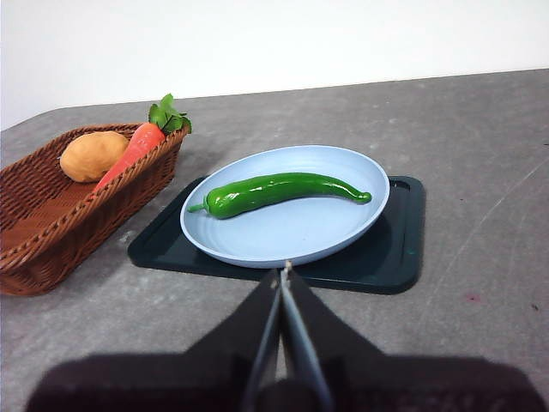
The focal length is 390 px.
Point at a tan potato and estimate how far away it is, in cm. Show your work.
Position in the image: (92, 154)
Opposite edges: (70, 177), (111, 131)
Size in the image = sqrt((111 - 70)**2 + (177 - 131)**2) = 62 px
Real size ~ 7.7 cm
Depth = focal length * real size / size in the image = 390 * 7.7 / 62 = 48.4 cm
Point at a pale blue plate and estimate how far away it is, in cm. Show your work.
Position in the image: (302, 231)
Opposite edges: (183, 230), (388, 184)
Size in the image = sqrt((388 - 183)**2 + (230 - 184)**2) = 210 px
Real size ~ 18.6 cm
Depth = focal length * real size / size in the image = 390 * 18.6 / 210 = 34.5 cm
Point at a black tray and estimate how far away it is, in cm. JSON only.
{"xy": [380, 263], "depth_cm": 30.0}
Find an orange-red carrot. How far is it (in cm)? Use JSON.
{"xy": [147, 136], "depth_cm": 45.4}
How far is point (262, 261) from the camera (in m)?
0.297
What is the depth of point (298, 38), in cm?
71.0
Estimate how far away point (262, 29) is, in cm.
72.0
